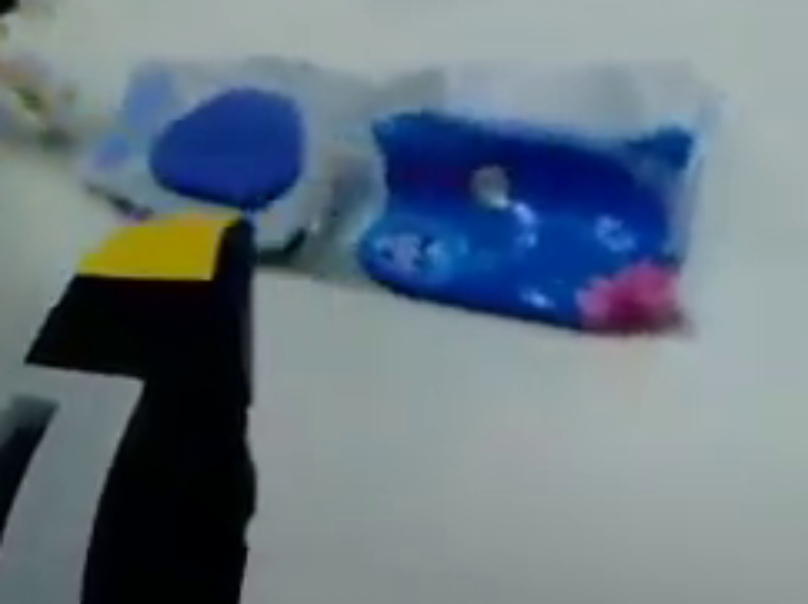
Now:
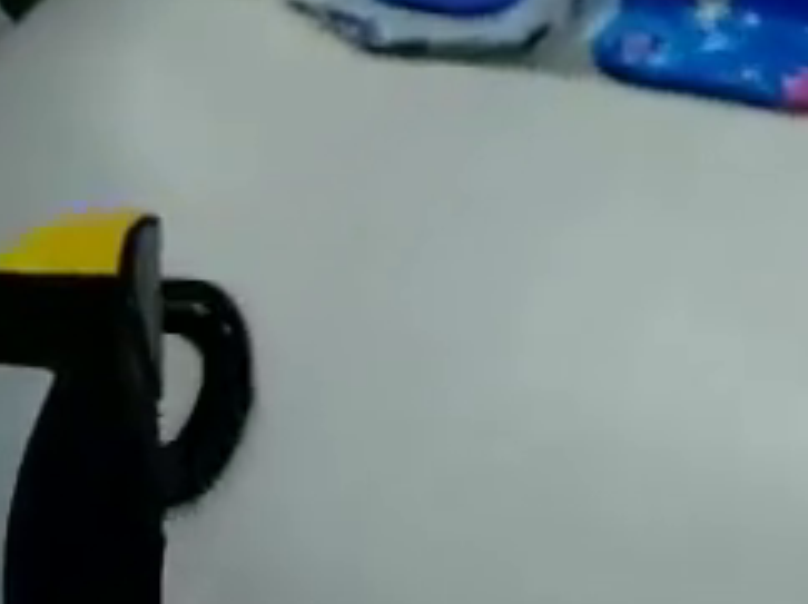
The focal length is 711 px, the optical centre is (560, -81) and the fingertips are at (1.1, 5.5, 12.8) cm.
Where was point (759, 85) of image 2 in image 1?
[547, 302]
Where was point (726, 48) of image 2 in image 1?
[508, 252]
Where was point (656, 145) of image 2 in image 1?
[431, 378]
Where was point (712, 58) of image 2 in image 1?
[492, 267]
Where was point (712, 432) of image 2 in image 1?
out of view
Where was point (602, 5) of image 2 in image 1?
[365, 199]
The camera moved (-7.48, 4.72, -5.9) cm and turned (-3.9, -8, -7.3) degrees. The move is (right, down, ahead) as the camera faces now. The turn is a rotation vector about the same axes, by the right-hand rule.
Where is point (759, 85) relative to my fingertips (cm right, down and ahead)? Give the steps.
Same point in image 1: (547, 302)
Lens distortion: too large to triangulate
Depth ≈ 29.1 cm
Right of the camera ≈ 8.5 cm
Down from the camera ≈ 7.1 cm
Offset = (right, down, depth) − fingertips = (8.5, 7.1, 29.1) − (1.1, 5.5, 12.8) = (7.4, 1.6, 16.3) cm
Is that point where the fingertips would close? no
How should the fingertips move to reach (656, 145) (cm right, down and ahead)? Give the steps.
Same point in image 1: (431, 378)
Lens distortion: too large to triangulate
Depth ≈ 29.0 cm
Right of the camera ≈ 4.1 cm
Down from the camera ≈ 9.6 cm
Offset = (right, down, depth) − fingertips = (4.1, 9.6, 29.0) − (1.1, 5.5, 12.8) = (3.0, 4.1, 16.2) cm
Is that point where the fingertips would close? no
